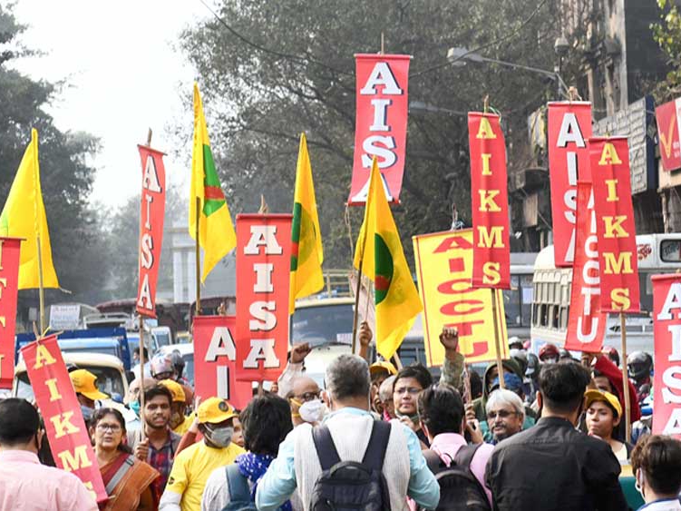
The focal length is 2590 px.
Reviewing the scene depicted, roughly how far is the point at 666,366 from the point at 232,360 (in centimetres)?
326

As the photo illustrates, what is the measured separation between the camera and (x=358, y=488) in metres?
9.20

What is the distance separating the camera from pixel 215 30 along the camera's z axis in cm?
7076

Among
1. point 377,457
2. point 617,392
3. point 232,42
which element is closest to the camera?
point 377,457

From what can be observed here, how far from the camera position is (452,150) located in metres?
67.6

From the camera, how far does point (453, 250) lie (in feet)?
63.6

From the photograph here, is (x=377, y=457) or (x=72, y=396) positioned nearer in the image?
(x=377, y=457)

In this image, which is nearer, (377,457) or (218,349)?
(377,457)

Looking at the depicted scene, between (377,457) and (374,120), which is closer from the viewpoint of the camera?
(377,457)

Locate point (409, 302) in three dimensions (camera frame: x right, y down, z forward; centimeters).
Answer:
(46, 31, 1725)

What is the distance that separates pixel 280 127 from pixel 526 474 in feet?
199

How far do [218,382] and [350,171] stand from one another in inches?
2092

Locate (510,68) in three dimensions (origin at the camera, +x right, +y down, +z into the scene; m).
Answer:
(4.38, -4.80, 66.43)

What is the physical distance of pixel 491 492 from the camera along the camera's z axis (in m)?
10.0

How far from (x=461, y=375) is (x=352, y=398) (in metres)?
6.14

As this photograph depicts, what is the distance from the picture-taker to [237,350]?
15.7 meters

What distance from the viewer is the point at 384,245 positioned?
678 inches

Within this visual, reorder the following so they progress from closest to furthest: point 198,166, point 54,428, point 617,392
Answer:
point 54,428
point 617,392
point 198,166

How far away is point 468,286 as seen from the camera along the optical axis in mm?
19193

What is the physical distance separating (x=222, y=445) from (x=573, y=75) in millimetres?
60145

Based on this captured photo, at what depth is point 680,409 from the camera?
44.3 feet

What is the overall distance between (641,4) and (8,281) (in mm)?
51739

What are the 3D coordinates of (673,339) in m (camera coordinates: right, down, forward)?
(1.79, 0.45, 13.91)
